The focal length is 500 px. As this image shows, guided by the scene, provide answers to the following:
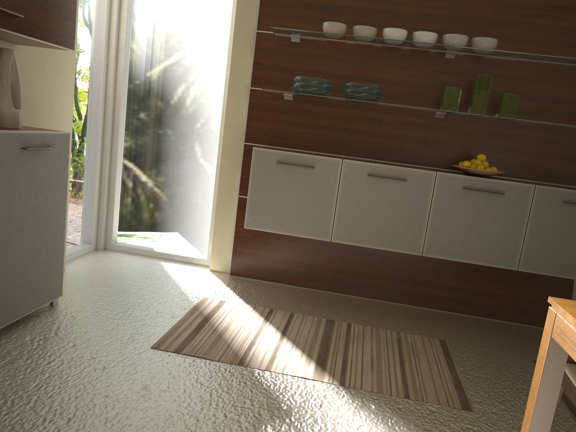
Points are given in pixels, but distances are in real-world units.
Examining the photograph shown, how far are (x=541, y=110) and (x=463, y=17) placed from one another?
32.6 inches

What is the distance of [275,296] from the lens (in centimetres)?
359

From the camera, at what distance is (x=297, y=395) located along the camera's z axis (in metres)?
2.29

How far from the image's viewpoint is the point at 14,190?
2.40 meters

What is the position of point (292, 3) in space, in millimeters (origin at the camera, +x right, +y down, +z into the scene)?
(30, -1513, 3545)

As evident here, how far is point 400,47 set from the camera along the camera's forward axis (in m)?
3.45

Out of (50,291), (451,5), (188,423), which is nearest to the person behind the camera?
(188,423)

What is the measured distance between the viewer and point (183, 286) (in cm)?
354

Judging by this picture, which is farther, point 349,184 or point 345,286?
point 345,286

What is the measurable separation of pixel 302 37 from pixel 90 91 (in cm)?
164

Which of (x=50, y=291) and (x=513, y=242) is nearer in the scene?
(x=50, y=291)

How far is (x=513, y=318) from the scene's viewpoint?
3653 millimetres

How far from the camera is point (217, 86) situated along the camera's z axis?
3878mm

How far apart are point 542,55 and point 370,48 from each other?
43.3 inches

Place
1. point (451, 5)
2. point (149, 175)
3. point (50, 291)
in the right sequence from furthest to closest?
1. point (149, 175)
2. point (451, 5)
3. point (50, 291)

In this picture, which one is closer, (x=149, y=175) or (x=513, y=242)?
(x=513, y=242)

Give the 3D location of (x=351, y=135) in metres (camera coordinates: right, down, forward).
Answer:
(0.46, -0.58, 3.63)

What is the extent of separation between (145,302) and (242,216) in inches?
40.6

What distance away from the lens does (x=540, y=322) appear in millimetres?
3627

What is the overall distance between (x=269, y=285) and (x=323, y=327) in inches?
31.7

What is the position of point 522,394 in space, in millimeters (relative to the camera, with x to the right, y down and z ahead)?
(1214, 921, 2579)

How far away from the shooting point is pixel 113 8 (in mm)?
3832

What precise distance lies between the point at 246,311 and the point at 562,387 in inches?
73.3
